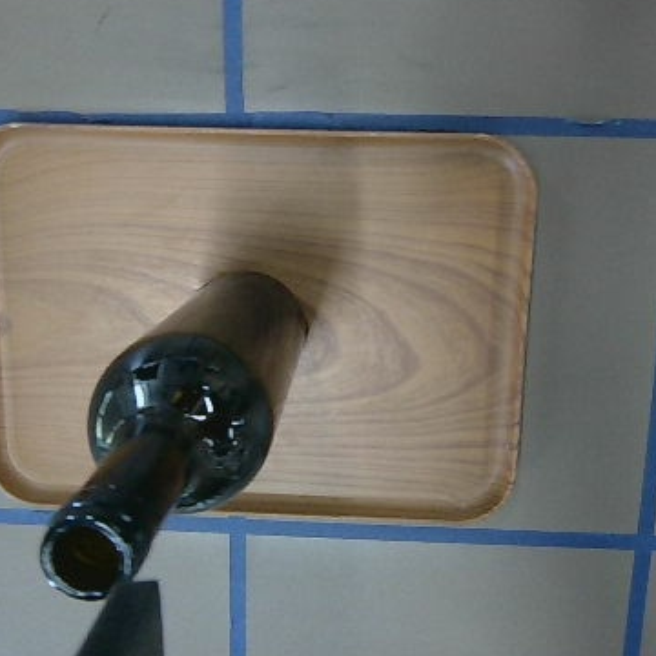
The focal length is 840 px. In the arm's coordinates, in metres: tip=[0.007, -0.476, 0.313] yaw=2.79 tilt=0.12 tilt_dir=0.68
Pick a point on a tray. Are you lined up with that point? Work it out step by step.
Tray: at (401, 234)
Spot straight below the gripper: (403, 284)
Offset right in the picture ≈ -0.001 m
Offset up in the picture ≈ 0.028 m
Picture right, in the arm's axes = (cos(yaw), sin(yaw)) = (cos(2.79), sin(2.79)) = (-0.939, 0.344)
Picture up, in the arm's axes = (-sin(yaw), cos(yaw)) = (-0.344, -0.939)
Move = offset right * picture right + offset up * picture up = -0.001 * (-0.939, 0.344) + 0.028 * (-0.344, -0.939) = (-0.009, -0.027) m
New position = tip + move = (0.007, -0.476) + (-0.009, -0.027) = (-0.002, -0.503) m
Distance to move = sqrt((-0.009)^2 + (-0.027)^2) = 0.028 m
Lined up (within 0.02 m)? 0.028 >= 0.02, so no
